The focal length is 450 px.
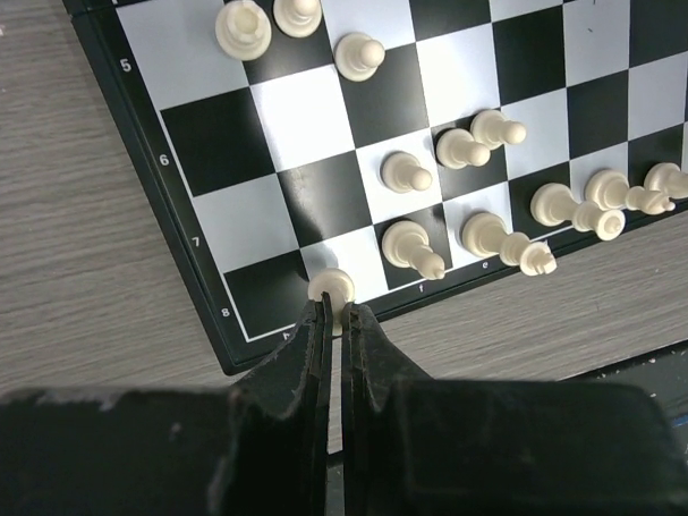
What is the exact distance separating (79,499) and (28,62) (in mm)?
170

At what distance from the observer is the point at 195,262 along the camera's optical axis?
0.170 metres

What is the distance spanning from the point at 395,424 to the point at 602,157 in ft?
0.659

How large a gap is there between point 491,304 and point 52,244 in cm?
20.0

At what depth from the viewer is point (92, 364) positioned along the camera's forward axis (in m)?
0.190

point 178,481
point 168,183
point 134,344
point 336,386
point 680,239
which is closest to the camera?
point 178,481

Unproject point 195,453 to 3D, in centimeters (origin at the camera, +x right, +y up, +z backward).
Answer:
(-1.0, -1.3, -3.1)

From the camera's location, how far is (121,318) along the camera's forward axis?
0.186 meters

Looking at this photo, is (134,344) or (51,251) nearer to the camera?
(51,251)

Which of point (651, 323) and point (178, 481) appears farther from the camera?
point (651, 323)

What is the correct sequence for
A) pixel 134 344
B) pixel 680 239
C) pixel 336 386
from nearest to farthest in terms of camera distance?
pixel 134 344 < pixel 336 386 < pixel 680 239

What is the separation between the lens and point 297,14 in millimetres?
141

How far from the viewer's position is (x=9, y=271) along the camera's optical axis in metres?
0.169

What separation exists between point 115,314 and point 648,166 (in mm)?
250

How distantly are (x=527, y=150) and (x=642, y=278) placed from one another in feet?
0.420

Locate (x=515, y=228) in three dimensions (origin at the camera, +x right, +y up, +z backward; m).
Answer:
(0.077, 0.013, -0.199)

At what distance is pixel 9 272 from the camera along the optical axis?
0.555 feet

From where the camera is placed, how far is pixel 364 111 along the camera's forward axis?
6.50 inches

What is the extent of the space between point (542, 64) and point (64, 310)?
21.6cm

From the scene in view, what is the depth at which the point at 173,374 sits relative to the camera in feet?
0.656

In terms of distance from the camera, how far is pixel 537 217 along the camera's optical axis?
0.194 meters

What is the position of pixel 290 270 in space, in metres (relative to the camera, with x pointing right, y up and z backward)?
(-0.021, -0.005, -0.180)

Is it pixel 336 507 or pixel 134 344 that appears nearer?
pixel 134 344
